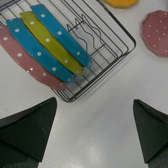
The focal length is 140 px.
### Left/right offset of the rack at (104, 31) with respect to the end effector (cm)?
right: 1.6

### What distance along the pointing axis separates the jaws from the rack at (104, 31) (cm)? Just the number.
37.8

